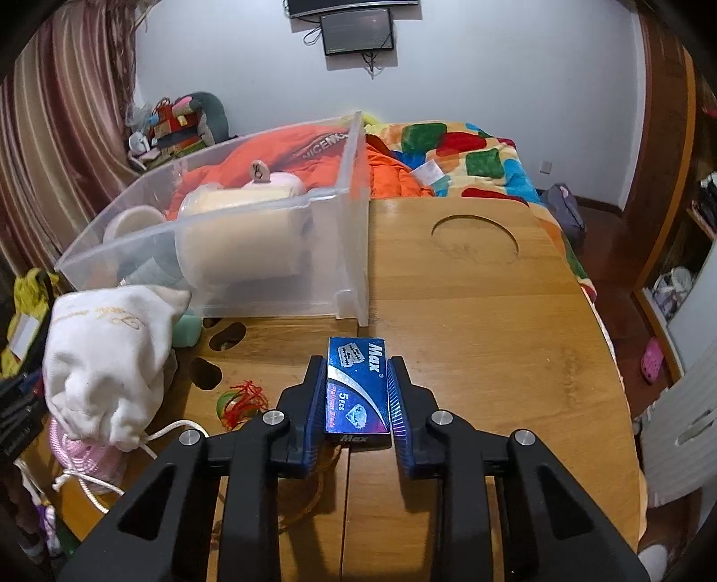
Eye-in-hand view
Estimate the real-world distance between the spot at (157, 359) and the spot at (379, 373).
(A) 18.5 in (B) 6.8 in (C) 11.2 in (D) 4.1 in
(D)
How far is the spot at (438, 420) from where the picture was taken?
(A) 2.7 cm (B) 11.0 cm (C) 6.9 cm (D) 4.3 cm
(C)
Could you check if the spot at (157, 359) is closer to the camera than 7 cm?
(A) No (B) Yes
(A)
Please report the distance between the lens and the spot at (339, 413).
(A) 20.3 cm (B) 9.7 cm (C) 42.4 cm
(B)
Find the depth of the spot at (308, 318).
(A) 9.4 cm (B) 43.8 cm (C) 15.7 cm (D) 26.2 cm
(C)
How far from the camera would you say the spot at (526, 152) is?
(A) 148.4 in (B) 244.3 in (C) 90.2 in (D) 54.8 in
(D)
